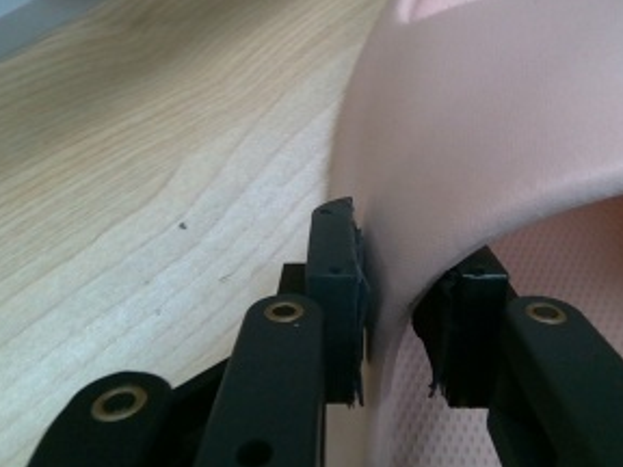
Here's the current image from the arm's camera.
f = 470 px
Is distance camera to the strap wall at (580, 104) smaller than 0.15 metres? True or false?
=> True
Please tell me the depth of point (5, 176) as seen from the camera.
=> 13.6 centimetres
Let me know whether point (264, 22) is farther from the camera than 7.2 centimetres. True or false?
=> True
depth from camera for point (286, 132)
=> 15.0 centimetres
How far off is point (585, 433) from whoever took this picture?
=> 4.9 centimetres
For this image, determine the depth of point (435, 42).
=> 10.9 centimetres
